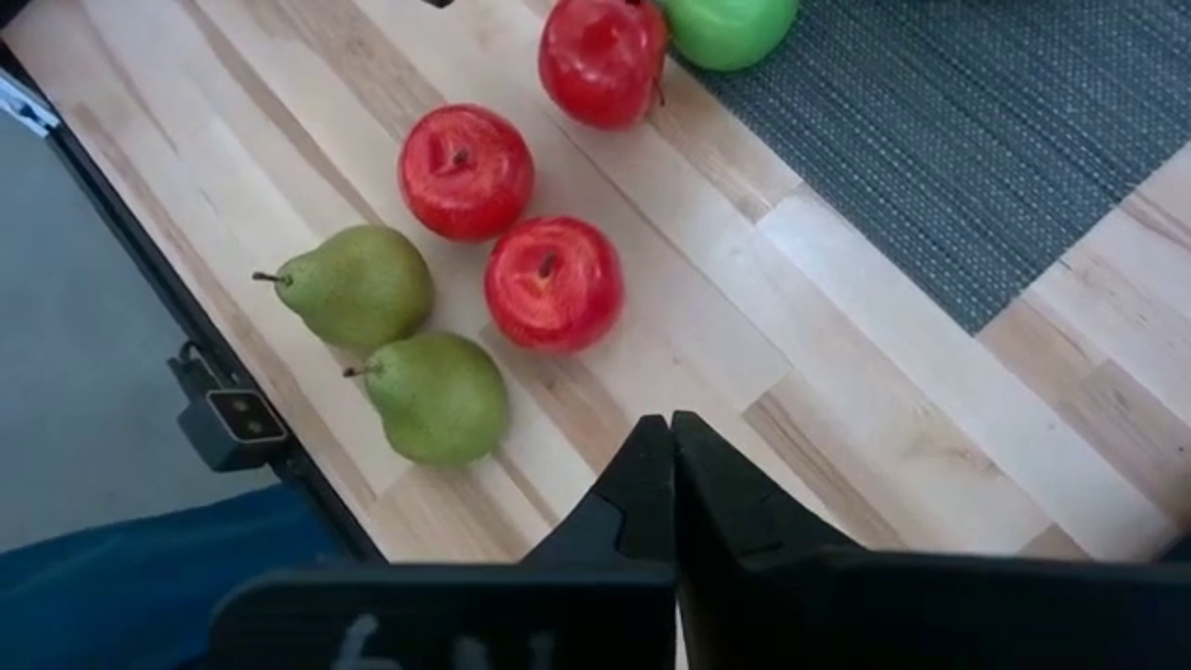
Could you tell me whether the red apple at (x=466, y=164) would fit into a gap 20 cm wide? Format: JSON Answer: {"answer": true}
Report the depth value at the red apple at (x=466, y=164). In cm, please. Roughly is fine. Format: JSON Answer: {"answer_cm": 35}
